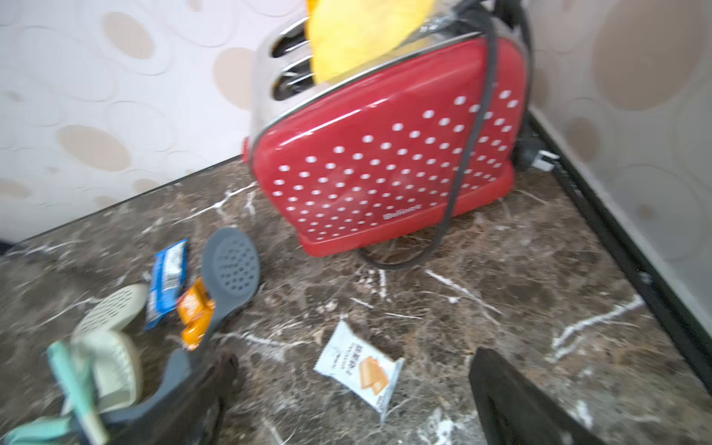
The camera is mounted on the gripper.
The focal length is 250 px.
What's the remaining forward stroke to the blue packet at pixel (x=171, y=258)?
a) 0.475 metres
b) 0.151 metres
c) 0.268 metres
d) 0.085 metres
c

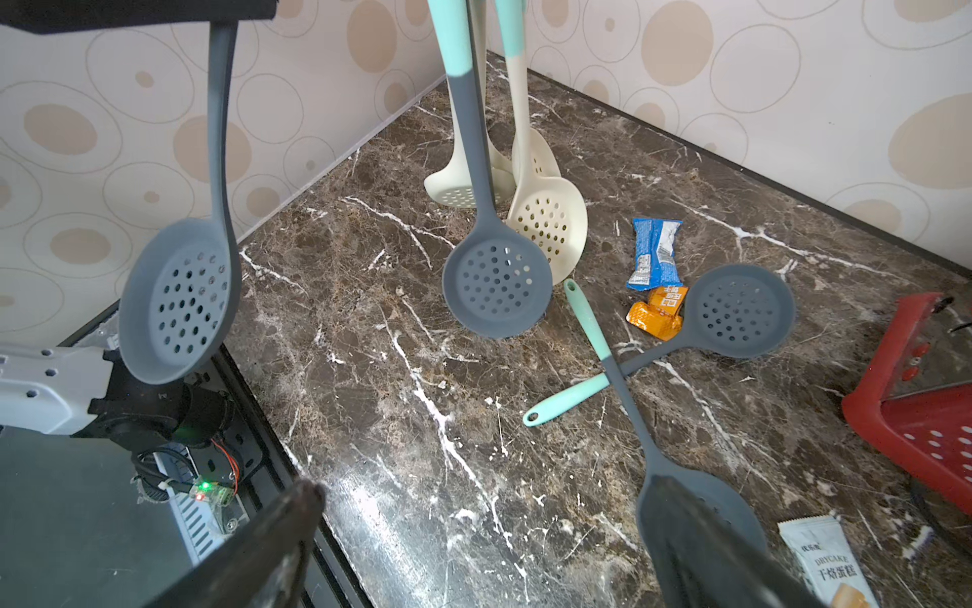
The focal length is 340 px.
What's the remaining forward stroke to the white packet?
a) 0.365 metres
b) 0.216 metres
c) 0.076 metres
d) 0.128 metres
d

